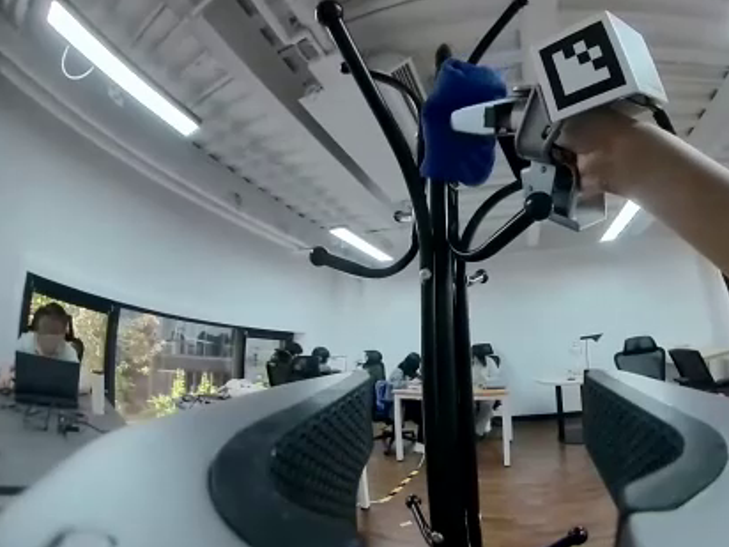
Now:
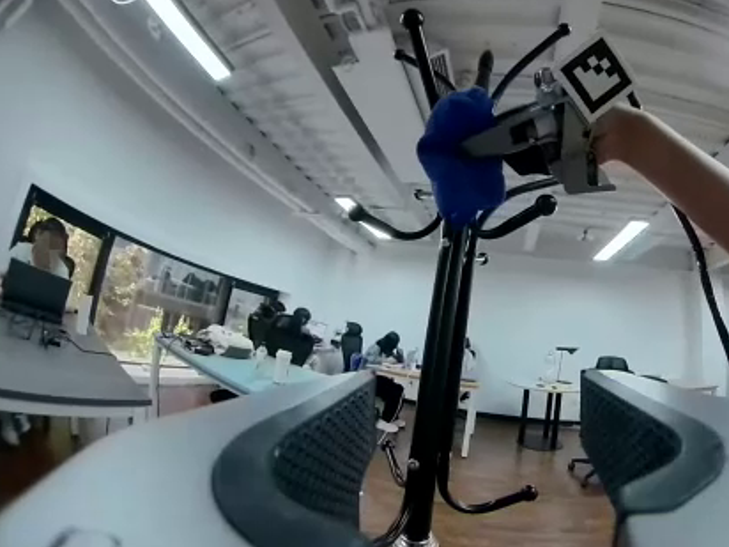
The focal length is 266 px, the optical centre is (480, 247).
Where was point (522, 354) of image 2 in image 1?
[546, 351]
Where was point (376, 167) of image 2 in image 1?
[364, 191]
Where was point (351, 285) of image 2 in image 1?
[362, 313]
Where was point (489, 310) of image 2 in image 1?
[503, 313]
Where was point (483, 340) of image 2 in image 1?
[504, 344]
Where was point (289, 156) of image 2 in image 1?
[277, 197]
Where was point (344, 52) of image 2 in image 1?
[307, 82]
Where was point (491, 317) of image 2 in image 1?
[506, 320]
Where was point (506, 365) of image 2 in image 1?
[532, 364]
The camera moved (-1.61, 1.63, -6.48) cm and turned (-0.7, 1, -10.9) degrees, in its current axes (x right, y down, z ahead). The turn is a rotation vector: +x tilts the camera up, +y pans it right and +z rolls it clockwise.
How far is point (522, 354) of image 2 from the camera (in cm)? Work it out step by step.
Match in image 1: (546, 351)
Lens distortion: small
Corrected for the turn = (546, 351) rotated by (0.7, -1, 10.9) degrees = (520, 357)
Parallax in y = 357 - 354 = 3 px, too small to triangulate
Depth ≈ 366.3 cm
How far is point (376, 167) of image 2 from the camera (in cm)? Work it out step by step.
Match in image 1: (364, 191)
Lens distortion: small
Corrected for the turn = (364, 191) rotated by (0.7, -1, 10.9) degrees = (371, 166)
Parallax in x = 371 - 376 = -5 px, too small to triangulate
Depth ≈ 250.4 cm
